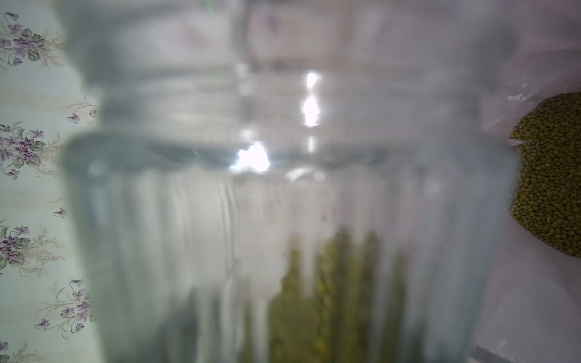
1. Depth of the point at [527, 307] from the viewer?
Roughly 124 millimeters.
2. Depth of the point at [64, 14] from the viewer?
Roughly 345 millimeters.
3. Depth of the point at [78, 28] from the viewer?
Roughly 388 millimeters.
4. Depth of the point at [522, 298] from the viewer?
Roughly 132 millimeters.
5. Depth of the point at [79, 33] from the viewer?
Roughly 392 millimeters.
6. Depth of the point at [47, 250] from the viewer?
Roughly 470 millimeters.
